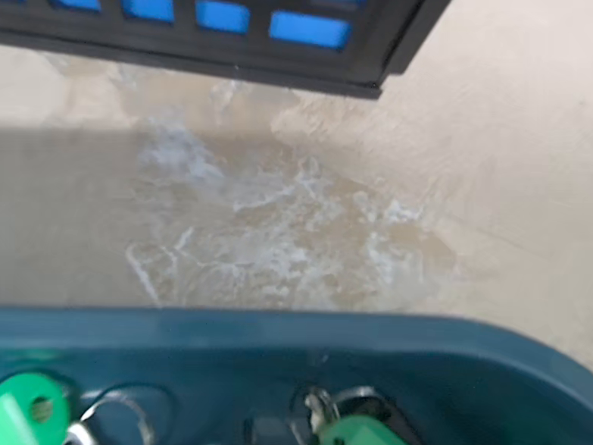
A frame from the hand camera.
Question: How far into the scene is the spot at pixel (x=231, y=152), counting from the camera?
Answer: Somewhere near 16.0 cm.

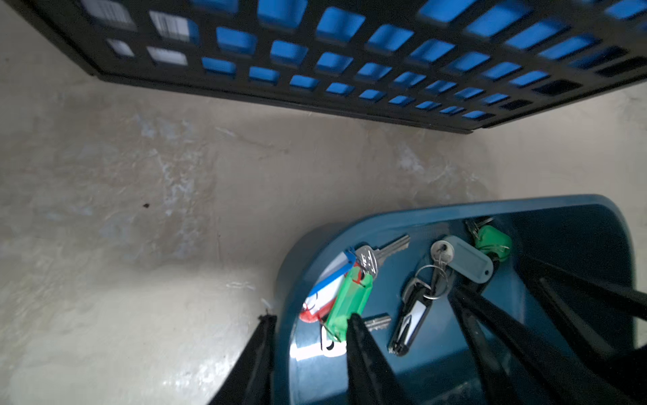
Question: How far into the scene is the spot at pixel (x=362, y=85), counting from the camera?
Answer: Somewhere near 11.6 cm.

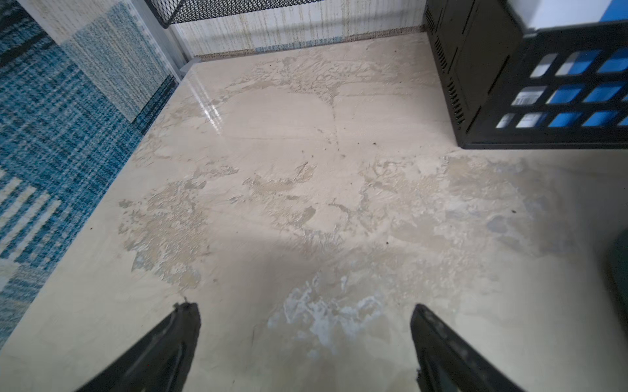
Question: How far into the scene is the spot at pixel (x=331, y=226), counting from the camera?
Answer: Somewhere near 18.2 cm.

